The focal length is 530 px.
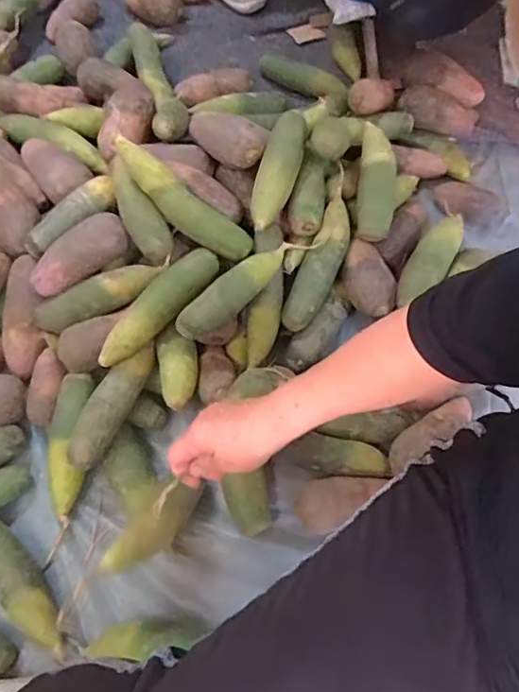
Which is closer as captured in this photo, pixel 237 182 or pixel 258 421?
pixel 258 421

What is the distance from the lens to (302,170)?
834mm

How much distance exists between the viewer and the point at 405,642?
0.39 meters

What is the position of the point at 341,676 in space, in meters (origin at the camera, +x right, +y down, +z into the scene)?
(0.058, 0.232, 0.375)

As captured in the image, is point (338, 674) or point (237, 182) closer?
point (338, 674)

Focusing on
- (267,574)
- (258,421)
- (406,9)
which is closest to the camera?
(258,421)

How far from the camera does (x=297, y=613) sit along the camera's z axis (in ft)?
1.32

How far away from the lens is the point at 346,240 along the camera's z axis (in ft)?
2.62

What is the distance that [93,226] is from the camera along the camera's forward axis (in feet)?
2.45

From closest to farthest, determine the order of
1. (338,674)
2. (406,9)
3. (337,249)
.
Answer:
(338,674) → (337,249) → (406,9)

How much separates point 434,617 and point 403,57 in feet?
3.50

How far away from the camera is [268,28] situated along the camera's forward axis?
1213mm

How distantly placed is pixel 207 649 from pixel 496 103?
116.0 cm

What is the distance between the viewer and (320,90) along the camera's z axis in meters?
1.10

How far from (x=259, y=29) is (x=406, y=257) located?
709 millimetres

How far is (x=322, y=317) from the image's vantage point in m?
0.82

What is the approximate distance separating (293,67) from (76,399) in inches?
31.97

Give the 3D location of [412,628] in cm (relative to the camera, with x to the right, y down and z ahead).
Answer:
(11.3, 20.7, 39.0)

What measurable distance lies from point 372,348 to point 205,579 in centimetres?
45.7

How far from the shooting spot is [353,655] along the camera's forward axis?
384 mm

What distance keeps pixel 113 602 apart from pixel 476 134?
40.59 inches

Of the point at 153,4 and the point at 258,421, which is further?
the point at 153,4

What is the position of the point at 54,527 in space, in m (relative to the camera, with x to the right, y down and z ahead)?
(-0.284, 0.253, 0.750)
